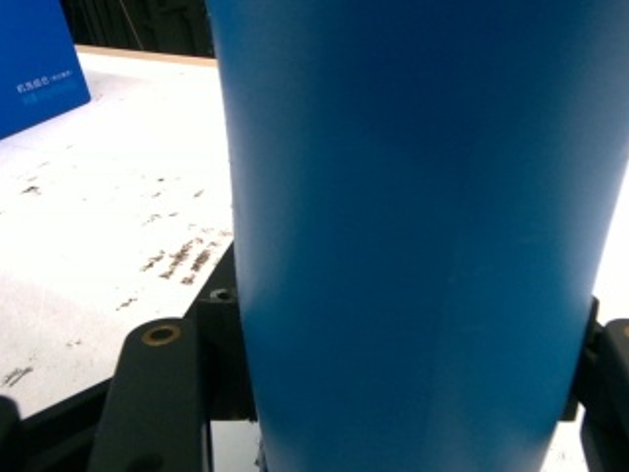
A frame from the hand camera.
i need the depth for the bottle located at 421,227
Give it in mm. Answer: 46 mm
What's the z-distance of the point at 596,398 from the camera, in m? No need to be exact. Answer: 0.07 m
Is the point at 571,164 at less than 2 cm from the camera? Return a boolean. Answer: false
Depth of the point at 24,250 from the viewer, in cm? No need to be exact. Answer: 21 cm
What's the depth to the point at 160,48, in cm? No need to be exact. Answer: 205 cm
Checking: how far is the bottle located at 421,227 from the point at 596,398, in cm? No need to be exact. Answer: 5 cm
